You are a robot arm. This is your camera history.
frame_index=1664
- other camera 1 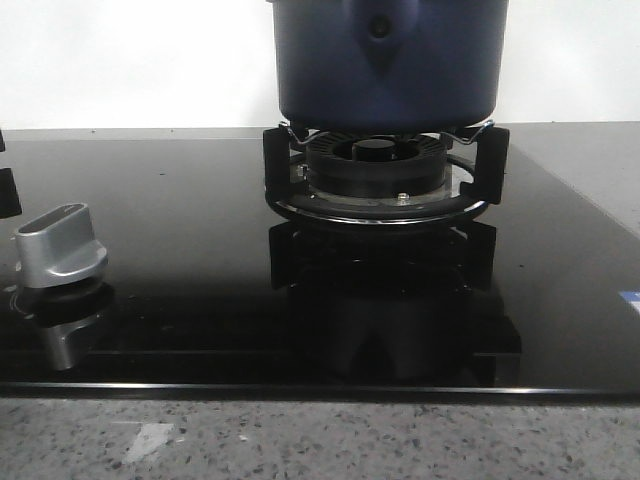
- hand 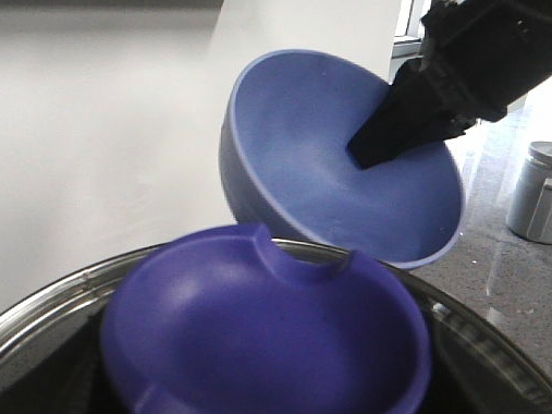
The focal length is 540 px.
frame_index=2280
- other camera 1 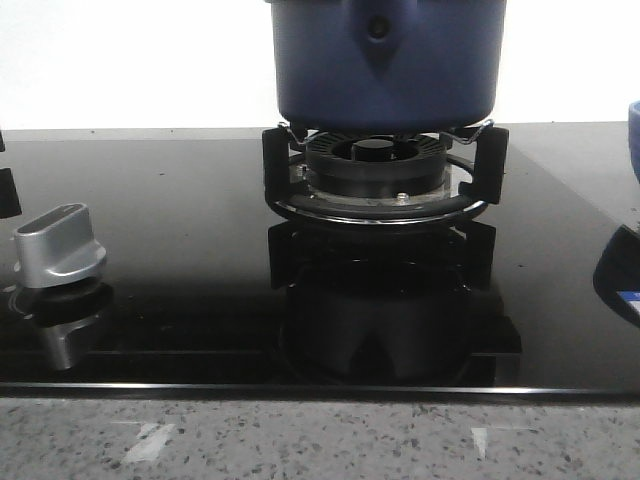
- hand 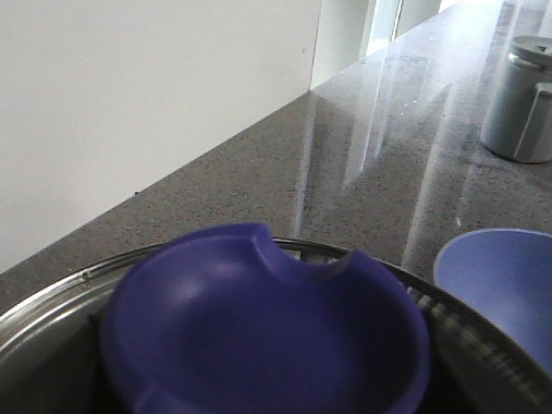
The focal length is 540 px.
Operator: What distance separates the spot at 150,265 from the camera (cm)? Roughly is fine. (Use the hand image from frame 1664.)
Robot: 11 cm from the camera.
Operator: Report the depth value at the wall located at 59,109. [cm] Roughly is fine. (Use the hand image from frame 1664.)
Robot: Depth: 44 cm.
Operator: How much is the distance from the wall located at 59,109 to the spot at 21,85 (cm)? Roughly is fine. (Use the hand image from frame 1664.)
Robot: I get 4 cm.
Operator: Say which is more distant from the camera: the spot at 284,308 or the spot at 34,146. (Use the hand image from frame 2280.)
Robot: That would be the spot at 34,146.
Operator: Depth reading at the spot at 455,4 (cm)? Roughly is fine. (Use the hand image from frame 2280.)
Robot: It's 127 cm away.
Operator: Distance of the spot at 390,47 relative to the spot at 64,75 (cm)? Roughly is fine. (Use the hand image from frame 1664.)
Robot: Around 52 cm.
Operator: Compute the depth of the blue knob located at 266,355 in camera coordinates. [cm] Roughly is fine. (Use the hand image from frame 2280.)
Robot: Roughly 11 cm from the viewpoint.
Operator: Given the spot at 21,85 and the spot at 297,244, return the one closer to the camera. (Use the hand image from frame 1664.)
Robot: That's the spot at 297,244.
